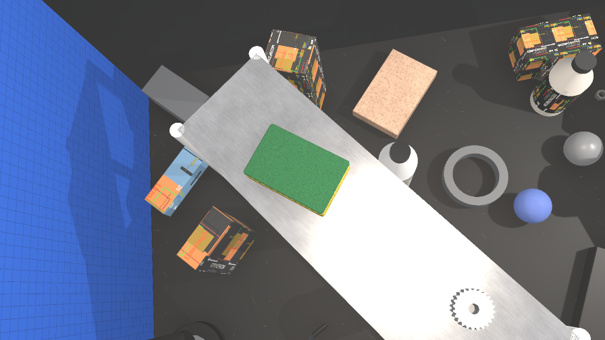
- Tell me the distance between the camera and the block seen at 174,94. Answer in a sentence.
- Measured from the camera, the block seen at 174,94 is 0.871m away.
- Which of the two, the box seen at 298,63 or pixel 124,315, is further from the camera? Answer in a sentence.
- For the box seen at 298,63 versus pixel 124,315, the deeper object is pixel 124,315.
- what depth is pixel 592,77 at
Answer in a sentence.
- Relative to the camera, pixel 592,77 sits at a depth of 0.728m.
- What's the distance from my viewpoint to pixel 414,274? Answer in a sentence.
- Relative to the camera, pixel 414,274 sits at a depth of 0.552m.
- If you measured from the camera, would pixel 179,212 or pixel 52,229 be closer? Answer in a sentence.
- Checking pixel 179,212 against pixel 52,229, the one with less depth is pixel 52,229.
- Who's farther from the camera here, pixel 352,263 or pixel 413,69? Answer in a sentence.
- Out of pixel 352,263 and pixel 413,69, the one further from the camera is pixel 413,69.
